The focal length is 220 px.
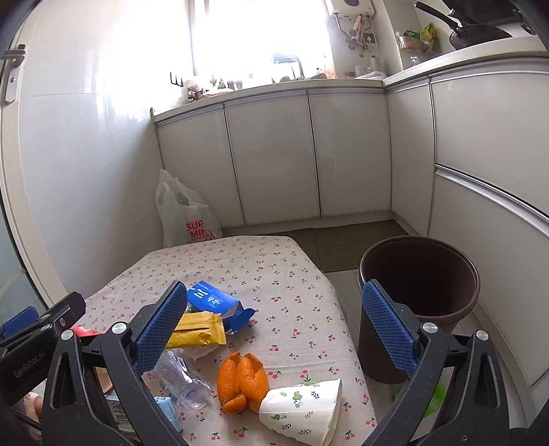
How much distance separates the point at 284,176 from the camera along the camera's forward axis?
1.066 metres

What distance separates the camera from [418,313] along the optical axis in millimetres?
463

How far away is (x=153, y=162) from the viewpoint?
0.977 m

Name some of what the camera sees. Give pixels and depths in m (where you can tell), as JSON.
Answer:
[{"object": "paper cup", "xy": [304, 415]}, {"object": "brown mat", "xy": [346, 243], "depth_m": 1.018}, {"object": "brown bin", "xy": [420, 296], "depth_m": 0.453}, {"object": "peel", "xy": [243, 380], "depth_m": 0.210}]

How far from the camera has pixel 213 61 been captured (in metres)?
1.370

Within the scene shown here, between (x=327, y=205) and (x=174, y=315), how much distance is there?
108.8 centimetres

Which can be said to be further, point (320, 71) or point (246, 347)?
point (320, 71)

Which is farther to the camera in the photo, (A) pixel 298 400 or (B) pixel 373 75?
(B) pixel 373 75

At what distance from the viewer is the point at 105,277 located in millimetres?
607

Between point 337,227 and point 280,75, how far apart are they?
1.083 metres

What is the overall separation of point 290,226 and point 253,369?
98.4cm

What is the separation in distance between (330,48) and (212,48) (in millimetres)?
959

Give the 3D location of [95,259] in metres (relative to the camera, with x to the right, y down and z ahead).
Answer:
(-0.643, 0.130, 0.572)

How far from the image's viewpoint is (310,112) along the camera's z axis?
92.9 centimetres

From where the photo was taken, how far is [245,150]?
1.023 m

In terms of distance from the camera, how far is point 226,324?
0.302 m

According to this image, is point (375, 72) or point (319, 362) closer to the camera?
point (319, 362)

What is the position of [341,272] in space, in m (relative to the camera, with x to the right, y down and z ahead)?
(0.269, 0.198, 0.831)
